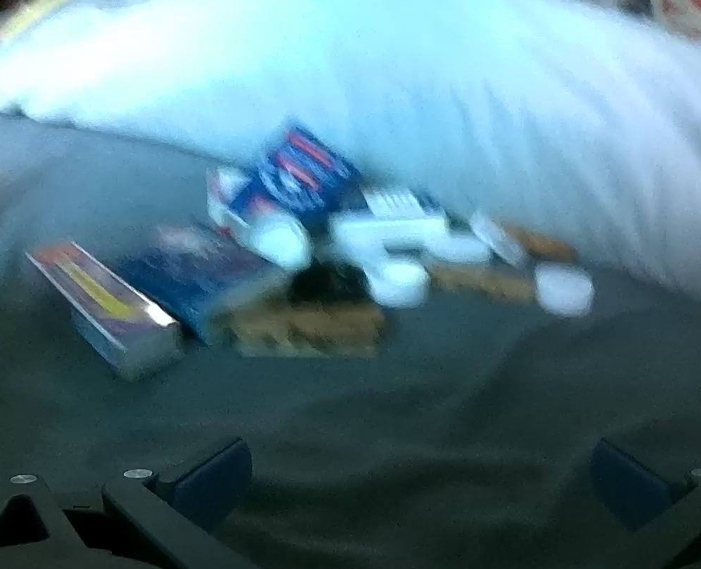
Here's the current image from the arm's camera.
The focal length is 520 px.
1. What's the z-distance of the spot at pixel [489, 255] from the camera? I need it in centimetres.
28.9
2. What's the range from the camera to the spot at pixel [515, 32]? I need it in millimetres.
336
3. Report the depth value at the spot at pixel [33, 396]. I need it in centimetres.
17.3
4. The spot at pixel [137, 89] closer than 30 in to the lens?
yep
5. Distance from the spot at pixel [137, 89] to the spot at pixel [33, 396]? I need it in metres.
0.390
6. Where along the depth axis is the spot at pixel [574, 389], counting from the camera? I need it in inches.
7.6
